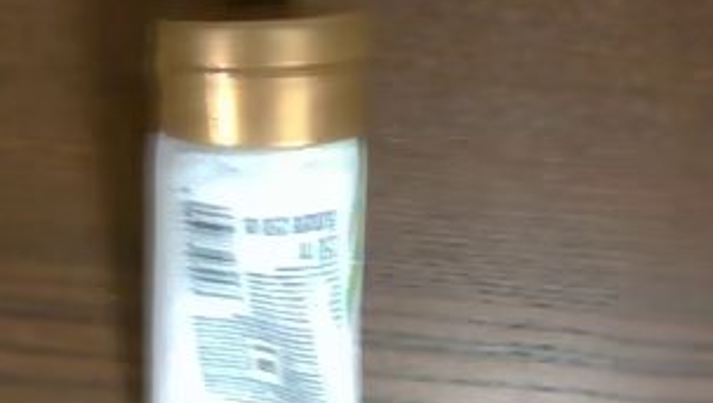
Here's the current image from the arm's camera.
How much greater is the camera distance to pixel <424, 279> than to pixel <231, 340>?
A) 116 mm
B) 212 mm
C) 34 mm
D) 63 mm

D

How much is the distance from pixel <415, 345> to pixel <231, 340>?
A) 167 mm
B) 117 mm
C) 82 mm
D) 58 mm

C

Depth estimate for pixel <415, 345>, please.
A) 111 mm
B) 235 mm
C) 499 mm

B

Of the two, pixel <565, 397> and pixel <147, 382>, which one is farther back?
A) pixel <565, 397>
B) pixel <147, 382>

A

